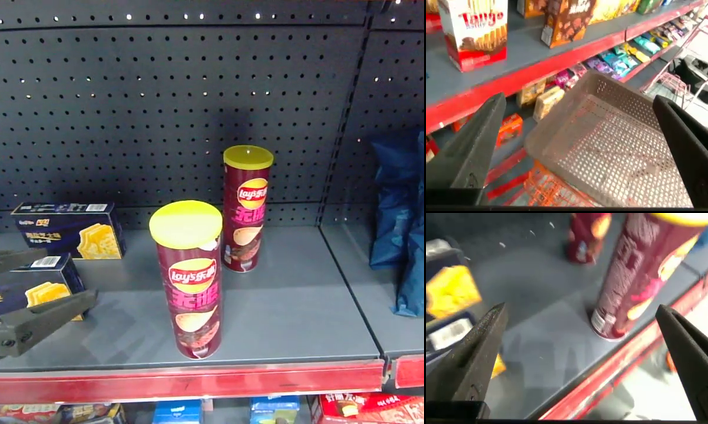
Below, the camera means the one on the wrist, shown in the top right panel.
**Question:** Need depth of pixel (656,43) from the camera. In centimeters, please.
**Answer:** 156.4 centimeters

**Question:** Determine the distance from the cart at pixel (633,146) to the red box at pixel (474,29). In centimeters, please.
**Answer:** 45.6 centimeters

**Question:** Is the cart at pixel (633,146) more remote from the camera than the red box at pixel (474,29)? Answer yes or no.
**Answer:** yes

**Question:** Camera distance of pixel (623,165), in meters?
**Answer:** 0.476 meters

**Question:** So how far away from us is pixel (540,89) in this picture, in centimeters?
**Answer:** 85.0 centimeters

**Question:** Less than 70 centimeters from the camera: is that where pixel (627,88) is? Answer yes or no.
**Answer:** yes

